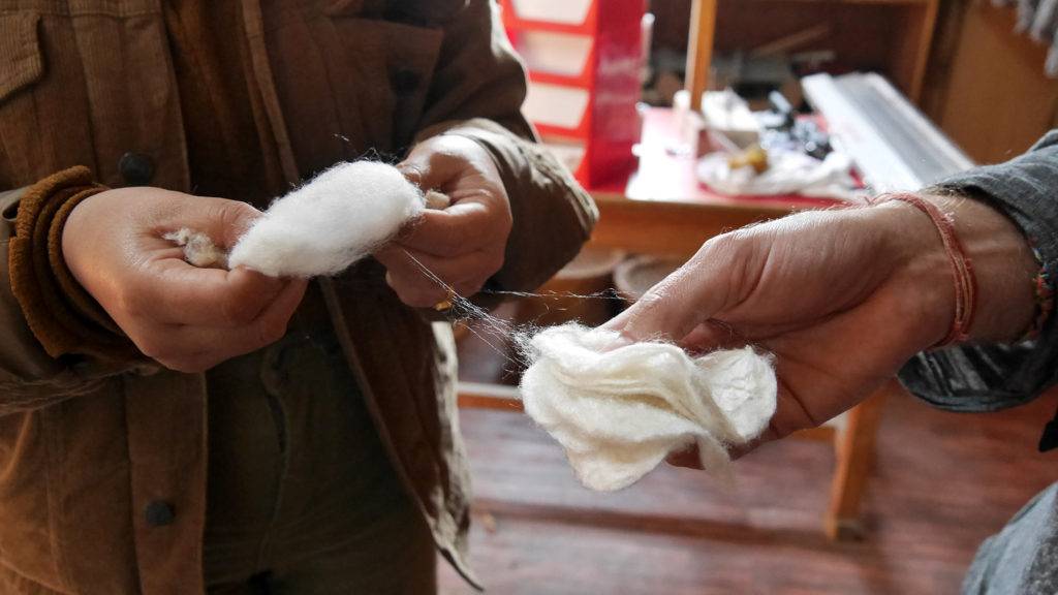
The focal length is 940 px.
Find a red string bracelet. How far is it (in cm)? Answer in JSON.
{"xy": [956, 261], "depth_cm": 43.6}
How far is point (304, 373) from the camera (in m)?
0.508
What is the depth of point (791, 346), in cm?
46.9
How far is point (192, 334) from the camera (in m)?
0.389
